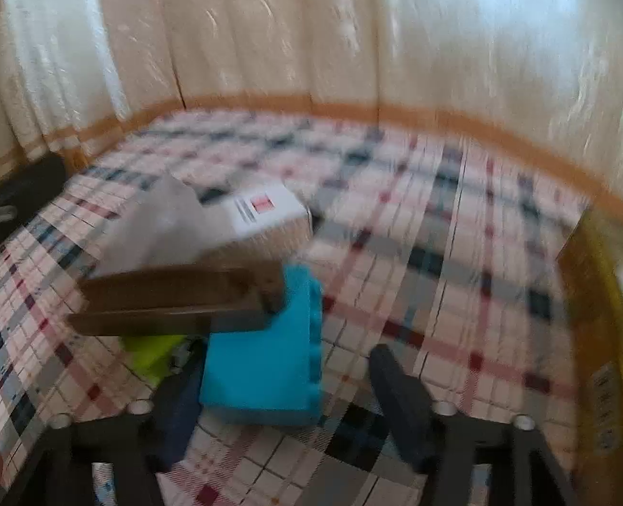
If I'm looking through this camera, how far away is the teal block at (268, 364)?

9.7 cm

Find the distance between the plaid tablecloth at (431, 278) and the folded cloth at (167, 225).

14.3 cm

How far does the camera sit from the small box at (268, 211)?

16.7 cm

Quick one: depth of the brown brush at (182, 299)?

9.9 cm

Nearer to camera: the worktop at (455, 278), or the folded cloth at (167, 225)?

the folded cloth

